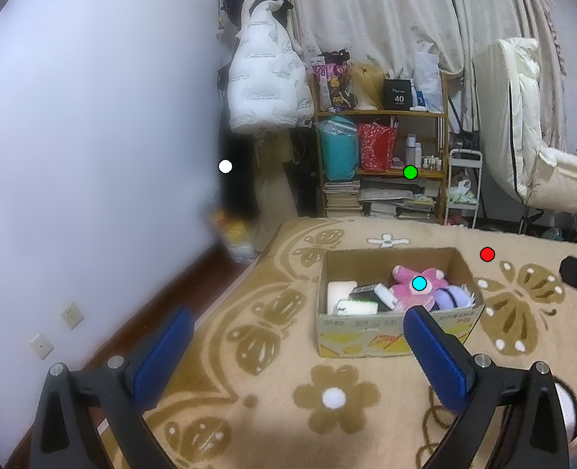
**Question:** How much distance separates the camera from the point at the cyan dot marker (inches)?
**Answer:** 15.1

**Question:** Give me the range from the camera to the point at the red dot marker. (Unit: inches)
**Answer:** 19.7

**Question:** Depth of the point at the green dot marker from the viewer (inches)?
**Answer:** 46.6

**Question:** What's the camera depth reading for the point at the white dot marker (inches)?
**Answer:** 46.3

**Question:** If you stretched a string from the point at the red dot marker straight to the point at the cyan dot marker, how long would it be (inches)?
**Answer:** 12.6

